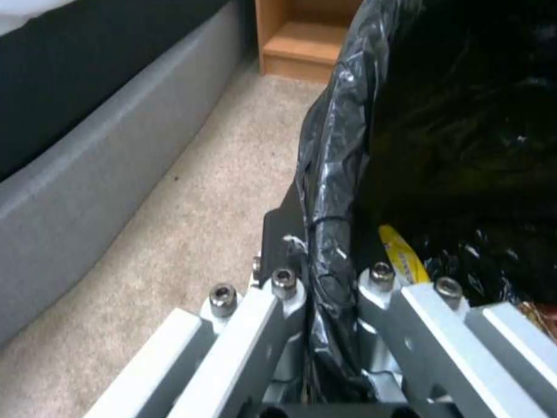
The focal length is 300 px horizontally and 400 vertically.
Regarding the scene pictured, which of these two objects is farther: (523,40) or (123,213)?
(123,213)

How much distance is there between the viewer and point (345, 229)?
0.103 metres

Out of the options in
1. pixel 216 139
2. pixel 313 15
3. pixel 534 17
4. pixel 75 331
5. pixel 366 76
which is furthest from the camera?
pixel 313 15

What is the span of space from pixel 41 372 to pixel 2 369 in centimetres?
6.0

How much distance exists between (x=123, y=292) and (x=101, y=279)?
49 millimetres

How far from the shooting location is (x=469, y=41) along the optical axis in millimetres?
158

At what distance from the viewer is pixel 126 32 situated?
0.511 metres

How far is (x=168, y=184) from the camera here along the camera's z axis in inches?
23.96

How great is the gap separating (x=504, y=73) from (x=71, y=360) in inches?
21.10

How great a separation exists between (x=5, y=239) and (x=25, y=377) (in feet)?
0.481

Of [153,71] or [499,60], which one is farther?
[153,71]

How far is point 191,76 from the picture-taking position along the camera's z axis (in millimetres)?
651

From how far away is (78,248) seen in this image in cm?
48.3

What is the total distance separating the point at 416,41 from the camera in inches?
5.58

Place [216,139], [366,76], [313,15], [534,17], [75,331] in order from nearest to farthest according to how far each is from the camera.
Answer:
[366,76]
[534,17]
[75,331]
[216,139]
[313,15]

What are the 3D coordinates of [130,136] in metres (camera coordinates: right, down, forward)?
(-0.267, -0.098, 0.528)

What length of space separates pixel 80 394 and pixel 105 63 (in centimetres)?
38.4

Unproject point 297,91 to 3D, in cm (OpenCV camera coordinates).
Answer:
(5.0, -23.7, 80.0)

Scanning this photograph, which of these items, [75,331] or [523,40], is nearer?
[523,40]

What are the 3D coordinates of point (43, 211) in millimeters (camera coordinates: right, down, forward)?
(-347, 3, 426)

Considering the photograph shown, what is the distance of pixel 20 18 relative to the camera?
366 millimetres

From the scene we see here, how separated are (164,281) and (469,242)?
0.418 metres

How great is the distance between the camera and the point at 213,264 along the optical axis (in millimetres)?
489
